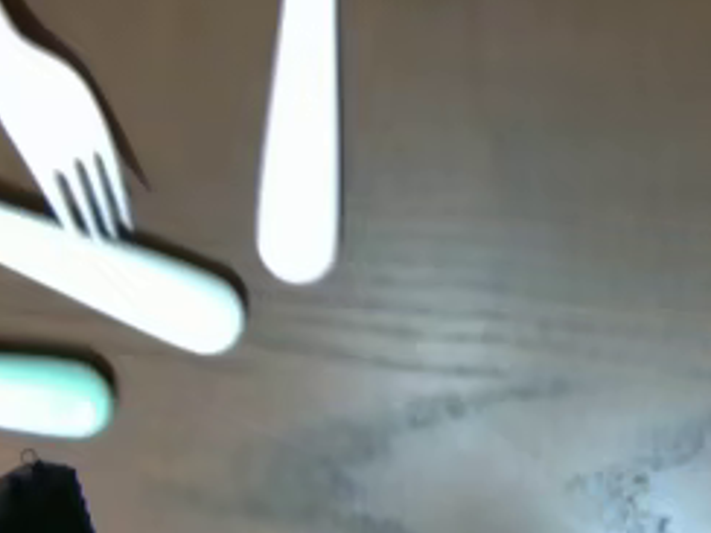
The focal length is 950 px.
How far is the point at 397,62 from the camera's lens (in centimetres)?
25.3

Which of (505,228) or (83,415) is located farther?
(83,415)

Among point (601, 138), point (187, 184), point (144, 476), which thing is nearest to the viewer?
point (601, 138)

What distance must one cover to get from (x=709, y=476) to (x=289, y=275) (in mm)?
133

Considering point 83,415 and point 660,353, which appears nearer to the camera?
point 660,353

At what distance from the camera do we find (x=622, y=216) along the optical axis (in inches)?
9.93

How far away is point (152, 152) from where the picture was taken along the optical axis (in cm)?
27.1

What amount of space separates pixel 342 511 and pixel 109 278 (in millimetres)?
95

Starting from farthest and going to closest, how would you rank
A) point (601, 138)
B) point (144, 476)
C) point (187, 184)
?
point (144, 476) > point (187, 184) > point (601, 138)

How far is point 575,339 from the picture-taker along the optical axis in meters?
0.263

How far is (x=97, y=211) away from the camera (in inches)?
10.83

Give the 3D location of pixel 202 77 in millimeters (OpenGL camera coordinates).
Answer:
(-41, 52, -263)

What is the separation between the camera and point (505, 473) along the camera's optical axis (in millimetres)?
277

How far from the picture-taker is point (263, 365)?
0.282 meters

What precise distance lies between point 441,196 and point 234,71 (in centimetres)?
6.5

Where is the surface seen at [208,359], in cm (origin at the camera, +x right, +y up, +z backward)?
(-4.1, -2.6, -28.4)

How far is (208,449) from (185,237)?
0.208 ft

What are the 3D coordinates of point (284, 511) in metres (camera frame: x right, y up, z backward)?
(-0.020, -0.071, -0.292)

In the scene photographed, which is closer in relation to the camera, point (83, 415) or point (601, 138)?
point (601, 138)

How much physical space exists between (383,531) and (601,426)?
72 millimetres

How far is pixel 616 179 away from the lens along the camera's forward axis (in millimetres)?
250

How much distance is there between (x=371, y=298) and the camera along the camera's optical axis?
10.67 inches
